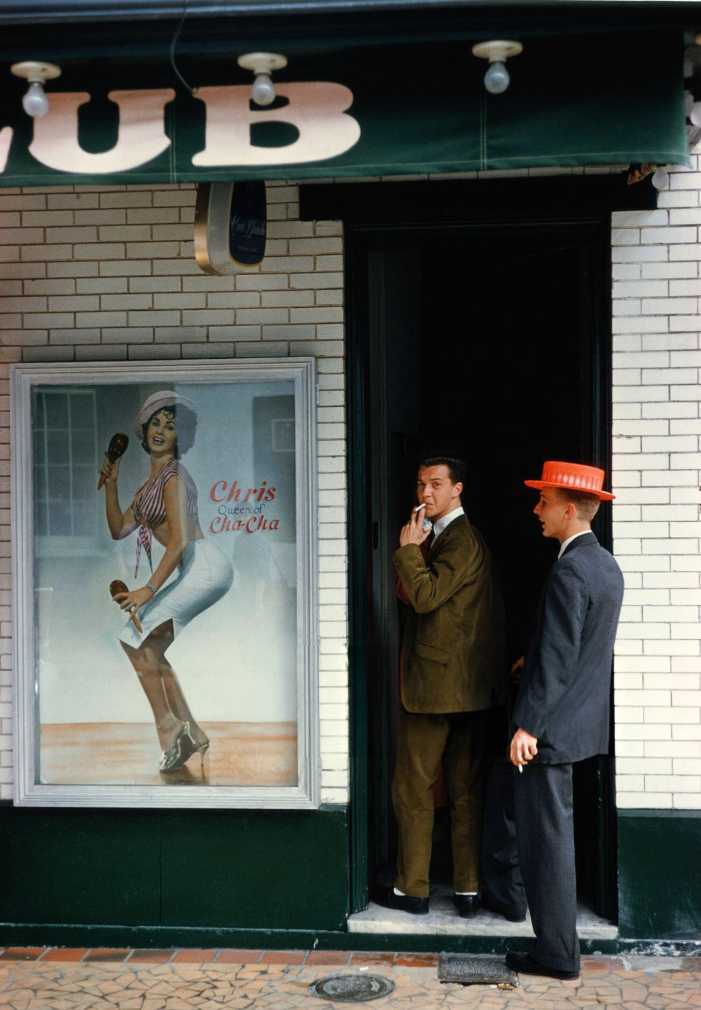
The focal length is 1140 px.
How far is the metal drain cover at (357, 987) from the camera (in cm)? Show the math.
Endpoints: (308, 988), (394, 988)
Physical span ≈ 35.4 cm
Span in the image = 394 − 308 = 86 px
Distance = focal length × physical span / span in the image = 1140 × 35.4 / 86 = 469.3 cm
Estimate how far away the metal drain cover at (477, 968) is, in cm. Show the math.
Endpoints: (437, 966), (517, 974)
Physical span ≈ 34.0 cm
Span in the image = √((517 − 437)² + (974 − 966)²) = 80 px
Distance = focal length × physical span / span in the image = 1140 × 34.0 / 80 = 484.5 cm
